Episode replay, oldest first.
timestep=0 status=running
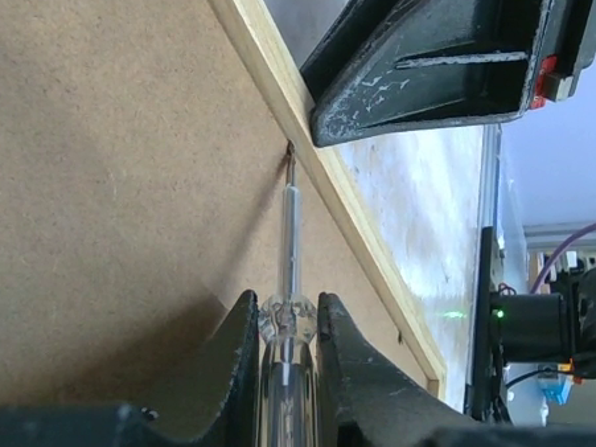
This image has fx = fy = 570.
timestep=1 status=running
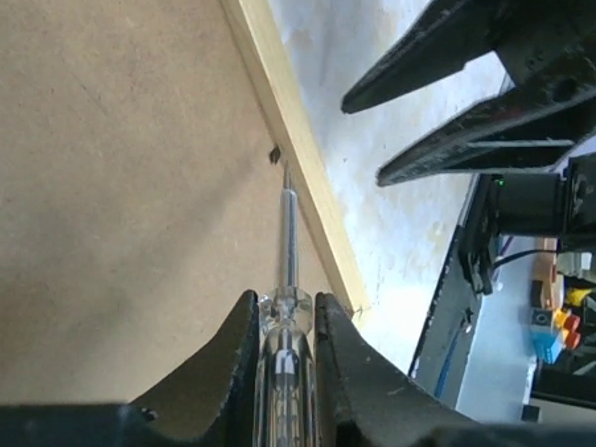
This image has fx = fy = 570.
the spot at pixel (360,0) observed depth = 11.4 inches.
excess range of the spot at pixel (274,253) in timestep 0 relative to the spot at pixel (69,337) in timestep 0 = 3.1 inches.
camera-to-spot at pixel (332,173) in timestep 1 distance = 10.9 inches.
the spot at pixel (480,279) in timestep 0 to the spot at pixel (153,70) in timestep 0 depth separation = 15.0 inches.
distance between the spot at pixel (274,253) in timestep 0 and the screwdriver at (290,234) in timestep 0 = 1.1 inches.
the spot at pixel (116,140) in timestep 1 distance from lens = 5.8 inches.
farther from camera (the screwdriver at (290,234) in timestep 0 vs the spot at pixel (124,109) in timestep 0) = The screwdriver at (290,234) in timestep 0.
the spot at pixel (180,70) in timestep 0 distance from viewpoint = 6.2 inches.
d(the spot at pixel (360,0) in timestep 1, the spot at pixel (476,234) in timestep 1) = 11.2 inches.
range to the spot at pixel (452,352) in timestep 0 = 16.6 inches.
